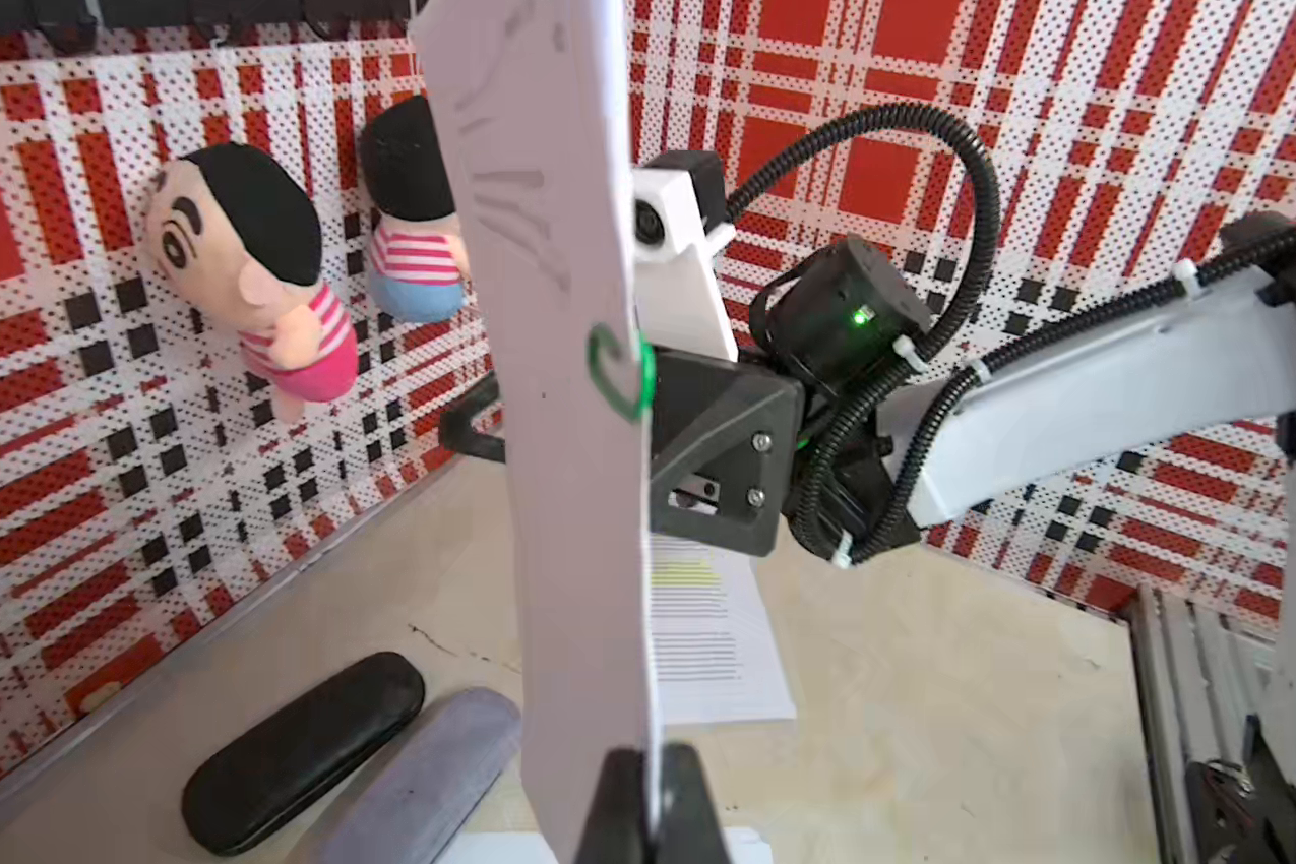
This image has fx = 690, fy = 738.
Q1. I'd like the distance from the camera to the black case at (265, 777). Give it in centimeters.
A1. 45.2

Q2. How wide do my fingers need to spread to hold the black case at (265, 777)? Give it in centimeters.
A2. 6.4

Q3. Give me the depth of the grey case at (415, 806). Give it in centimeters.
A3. 44.3

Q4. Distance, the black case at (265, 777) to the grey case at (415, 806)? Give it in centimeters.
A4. 10.3

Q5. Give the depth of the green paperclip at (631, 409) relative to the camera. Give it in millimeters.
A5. 82

